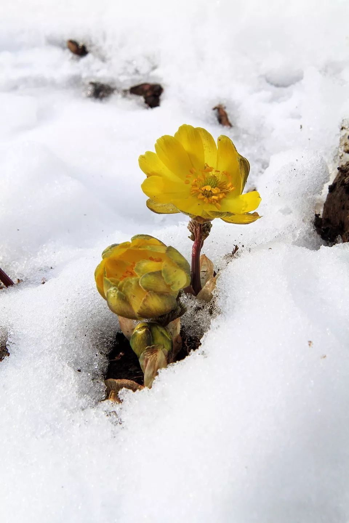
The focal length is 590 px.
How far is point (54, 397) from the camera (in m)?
0.17
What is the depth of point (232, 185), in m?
0.19
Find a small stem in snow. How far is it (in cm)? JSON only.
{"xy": [196, 250], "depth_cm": 19.3}
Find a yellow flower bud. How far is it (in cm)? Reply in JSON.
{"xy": [141, 277], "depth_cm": 16.3}
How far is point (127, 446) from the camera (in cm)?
16.1
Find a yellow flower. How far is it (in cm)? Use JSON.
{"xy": [198, 178], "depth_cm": 19.3}
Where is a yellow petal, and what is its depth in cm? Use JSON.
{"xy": [229, 162], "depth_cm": 19.1}
